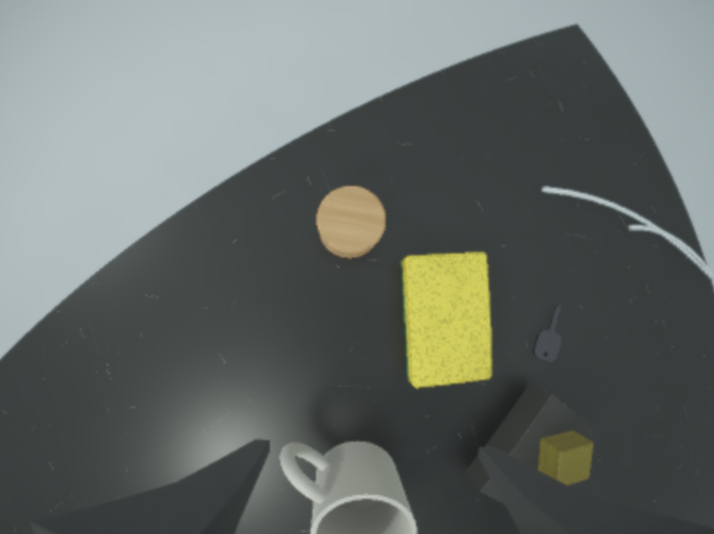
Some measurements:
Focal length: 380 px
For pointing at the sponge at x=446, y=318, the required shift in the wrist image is up.
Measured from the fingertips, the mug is 18.3 centimeters away.
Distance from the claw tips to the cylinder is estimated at 16.1 centimeters.
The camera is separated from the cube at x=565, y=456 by 22.6 centimeters.
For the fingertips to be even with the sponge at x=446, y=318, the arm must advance 14.0 centimeters.
